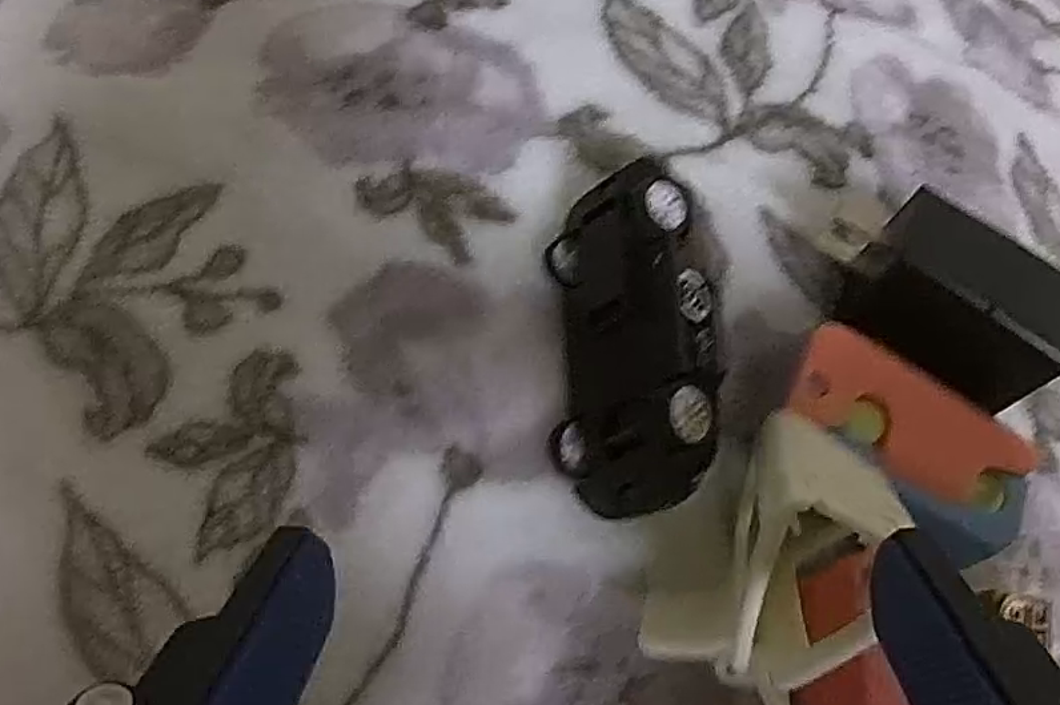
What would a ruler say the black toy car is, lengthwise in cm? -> 7.1 centimeters
